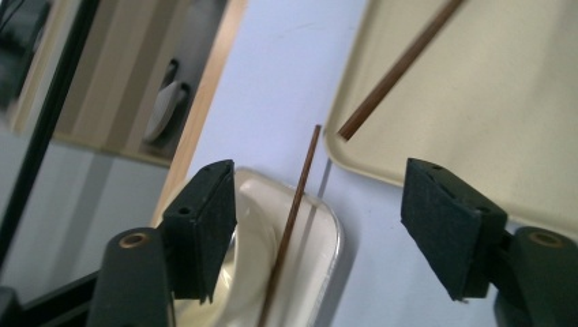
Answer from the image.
### Camera distance of the surface at (366, 40)?
0.238 m.

### Distance of the surface at (198, 68) from the lens?
1.799 m.

### Please report the distance between the lens and the surface at (269, 30).
0.343 m.

### Is the camera closer to the surface at (342, 104) than to the surface at (77, 139)? Reply YES or NO.
YES.

